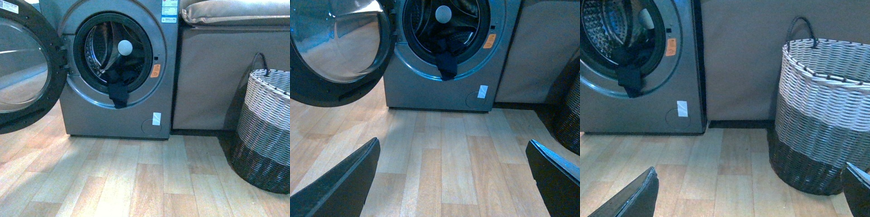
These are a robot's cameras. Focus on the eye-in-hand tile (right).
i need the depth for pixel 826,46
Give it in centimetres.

80.9 centimetres.

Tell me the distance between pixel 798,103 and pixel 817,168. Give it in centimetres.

22.1 centimetres.

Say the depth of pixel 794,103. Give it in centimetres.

65.2 centimetres.

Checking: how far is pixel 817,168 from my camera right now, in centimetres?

68.1 centimetres.

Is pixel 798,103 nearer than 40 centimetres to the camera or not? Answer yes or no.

No.

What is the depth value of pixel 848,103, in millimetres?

557 millimetres.

